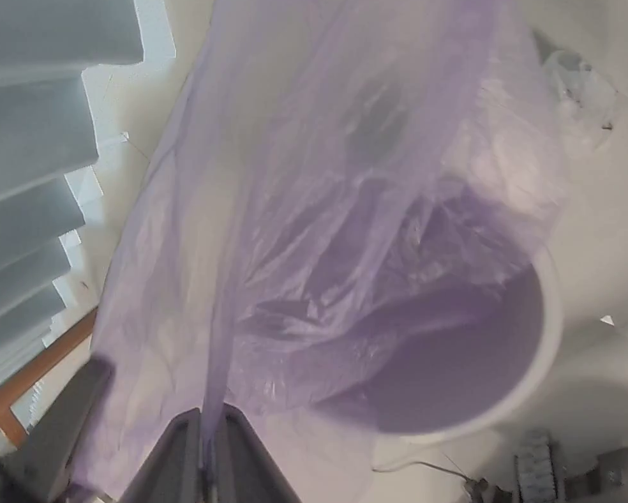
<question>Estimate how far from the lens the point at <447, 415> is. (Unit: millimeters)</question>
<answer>218 mm.</answer>
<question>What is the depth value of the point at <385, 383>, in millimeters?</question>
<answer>258 mm.</answer>
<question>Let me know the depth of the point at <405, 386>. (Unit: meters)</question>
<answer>0.251 m.</answer>
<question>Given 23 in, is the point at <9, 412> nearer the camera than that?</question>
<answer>Yes.</answer>
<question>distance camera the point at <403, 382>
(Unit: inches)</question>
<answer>10.0 in.</answer>
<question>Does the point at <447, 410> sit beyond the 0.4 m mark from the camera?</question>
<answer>No.</answer>
